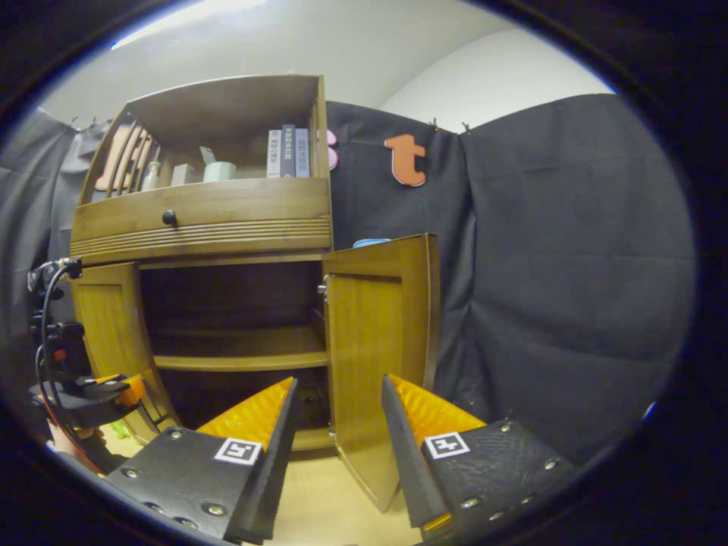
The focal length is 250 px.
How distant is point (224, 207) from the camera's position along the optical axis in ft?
1.154

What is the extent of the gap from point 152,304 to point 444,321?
3.694 feet

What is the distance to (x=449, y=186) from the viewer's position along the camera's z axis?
3.433 ft

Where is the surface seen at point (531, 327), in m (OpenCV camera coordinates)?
(0.618, 0.213, 0.715)

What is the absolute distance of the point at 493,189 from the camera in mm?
912

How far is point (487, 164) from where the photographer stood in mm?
933

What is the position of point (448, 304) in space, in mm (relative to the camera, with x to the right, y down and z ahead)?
(363, 149, 990)

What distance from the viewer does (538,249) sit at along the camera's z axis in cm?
71.9

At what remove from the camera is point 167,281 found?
606mm

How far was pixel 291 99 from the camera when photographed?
0.574 metres

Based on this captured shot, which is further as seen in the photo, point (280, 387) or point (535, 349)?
point (535, 349)

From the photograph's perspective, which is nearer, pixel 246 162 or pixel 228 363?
pixel 228 363

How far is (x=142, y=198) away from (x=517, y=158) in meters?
1.244

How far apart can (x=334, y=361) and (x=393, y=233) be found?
68.1 centimetres

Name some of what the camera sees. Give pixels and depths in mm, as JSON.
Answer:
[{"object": "round dark knob", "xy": [171, 218], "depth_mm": 306}]

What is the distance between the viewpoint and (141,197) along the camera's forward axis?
292 mm

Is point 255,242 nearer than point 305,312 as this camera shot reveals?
Yes

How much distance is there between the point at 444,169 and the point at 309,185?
36.96 inches
